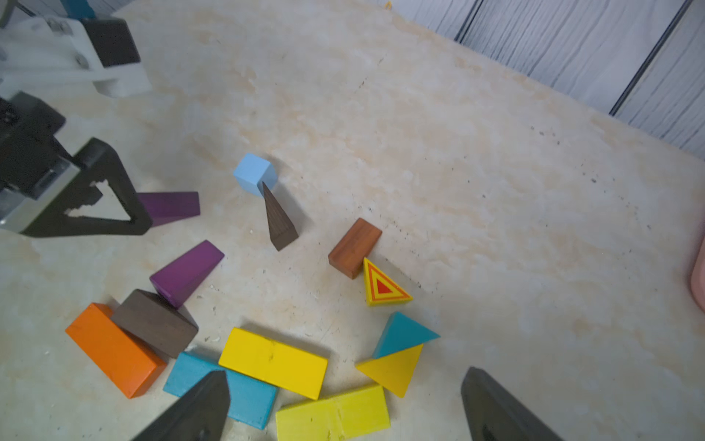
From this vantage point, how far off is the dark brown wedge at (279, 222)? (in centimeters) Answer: About 23.6 cm.
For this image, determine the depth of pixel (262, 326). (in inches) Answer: Somewhere near 9.2 in.
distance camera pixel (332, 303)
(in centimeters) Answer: Depth: 23.9 cm.
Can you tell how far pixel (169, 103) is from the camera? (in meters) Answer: That's 0.330 m.
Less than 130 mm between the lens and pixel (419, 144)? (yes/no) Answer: no
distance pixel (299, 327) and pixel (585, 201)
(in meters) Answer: I'd say 0.337 m.
